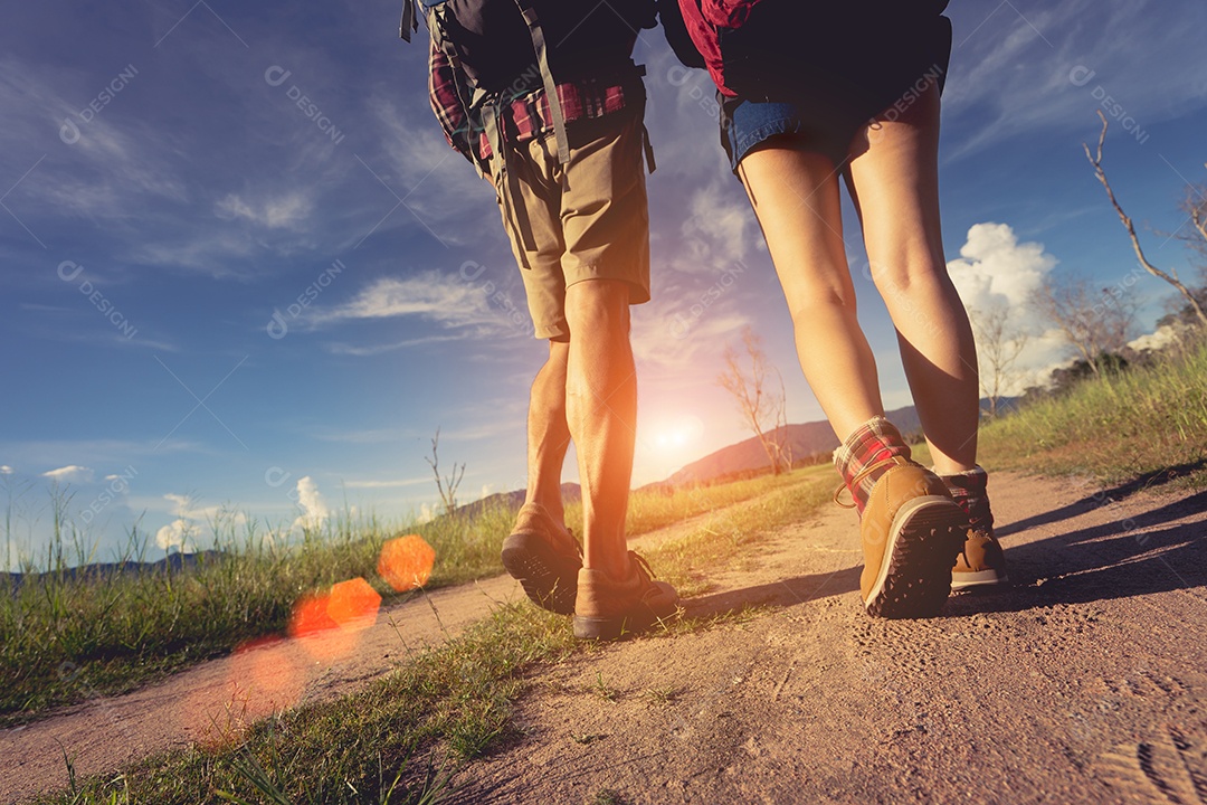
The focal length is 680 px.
Report the longest visible dimension of the denim shorts located at x=833, y=92. Measure in centimetres. -> about 36.2 centimeters
How far does the red plaid sock located at x=868, y=455 sit from the denim shorts located at x=833, y=92 (centimetres)? -> about 55.0 centimeters
The red plaid sock located at x=868, y=455 and the denim shorts located at x=833, y=92: which one is nearer to the camera? -> the red plaid sock
